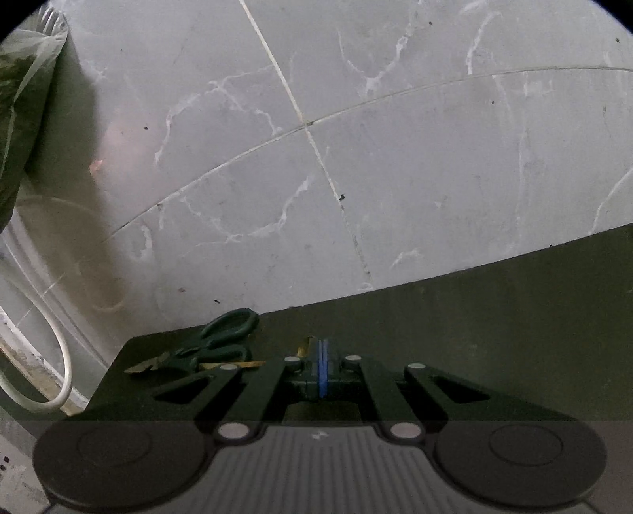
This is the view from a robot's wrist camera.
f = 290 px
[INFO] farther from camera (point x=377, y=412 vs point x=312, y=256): Point x=312, y=256.
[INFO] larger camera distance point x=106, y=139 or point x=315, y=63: Point x=106, y=139.
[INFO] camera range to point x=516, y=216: 7.0 in.
